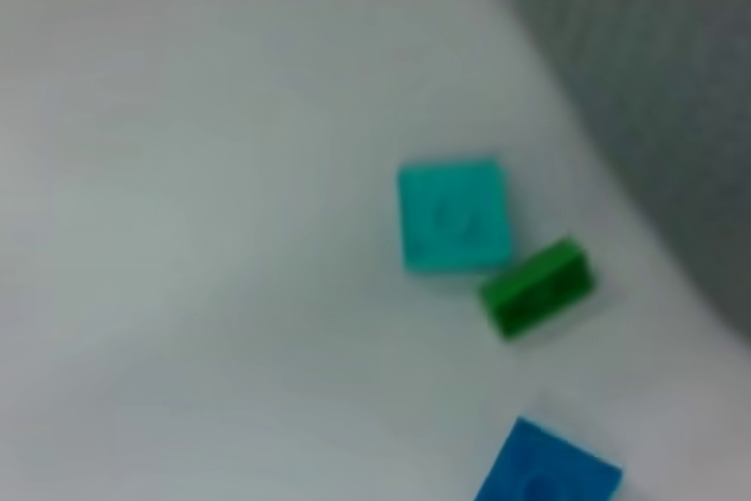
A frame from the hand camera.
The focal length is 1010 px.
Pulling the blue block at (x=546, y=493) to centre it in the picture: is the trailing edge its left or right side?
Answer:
right
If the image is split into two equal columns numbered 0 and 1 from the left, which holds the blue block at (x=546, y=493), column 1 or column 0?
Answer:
column 1
